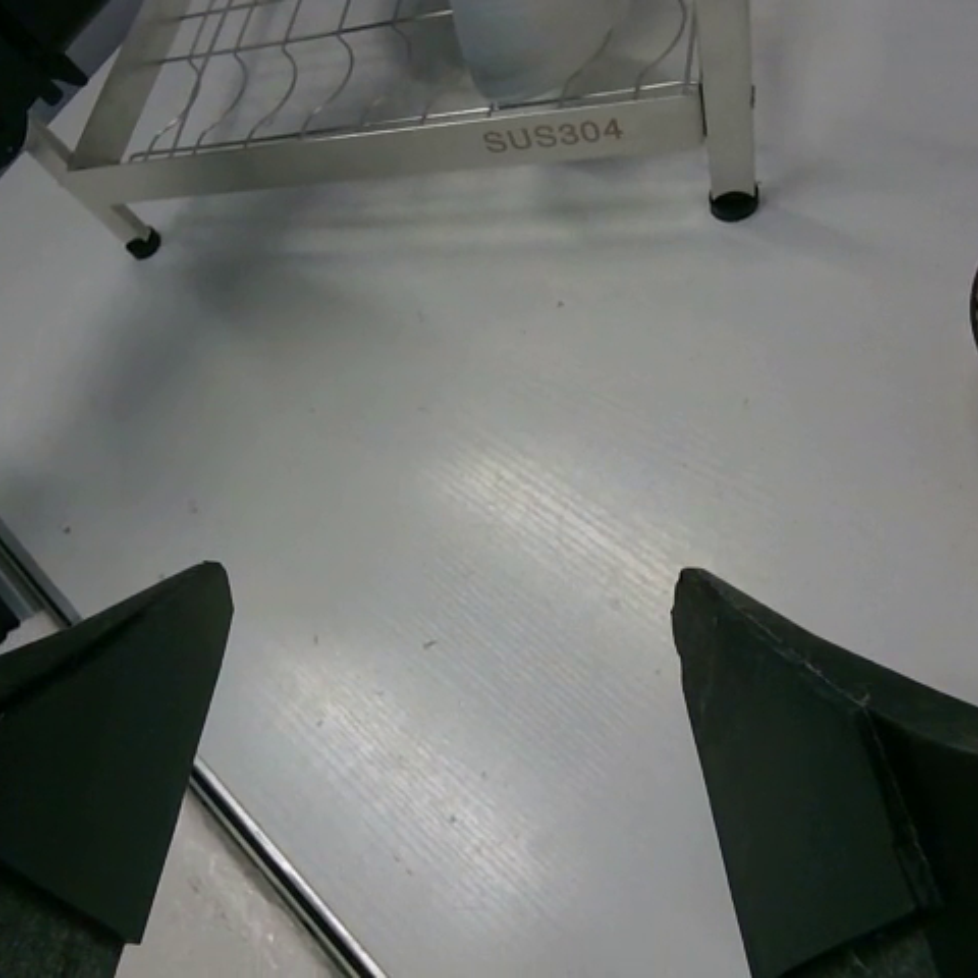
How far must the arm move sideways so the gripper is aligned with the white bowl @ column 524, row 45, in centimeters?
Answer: 2.4 centimeters to the right
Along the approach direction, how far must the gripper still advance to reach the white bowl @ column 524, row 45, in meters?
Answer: 0.285 meters
